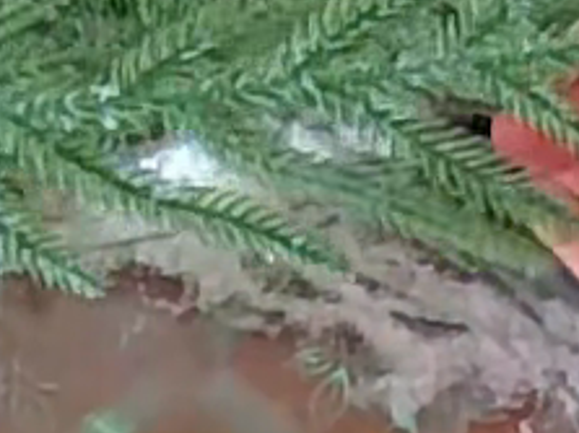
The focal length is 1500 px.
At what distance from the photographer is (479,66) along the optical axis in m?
0.313

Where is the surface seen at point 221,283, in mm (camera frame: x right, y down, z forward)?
(-17, 17, 381)

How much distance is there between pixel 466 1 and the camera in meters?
0.313

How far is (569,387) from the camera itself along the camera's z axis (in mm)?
364

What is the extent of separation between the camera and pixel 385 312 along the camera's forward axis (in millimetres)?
375

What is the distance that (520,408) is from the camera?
14.19 inches

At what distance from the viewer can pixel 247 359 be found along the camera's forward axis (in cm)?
37.3

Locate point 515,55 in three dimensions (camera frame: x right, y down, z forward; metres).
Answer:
(0.047, -0.034, 0.313)

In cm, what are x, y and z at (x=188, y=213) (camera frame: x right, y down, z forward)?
(-2.1, -0.1, 31.1)

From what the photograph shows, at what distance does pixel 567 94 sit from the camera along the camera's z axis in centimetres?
31.3

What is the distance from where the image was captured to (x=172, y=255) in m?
0.386

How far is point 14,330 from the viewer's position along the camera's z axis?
0.374m
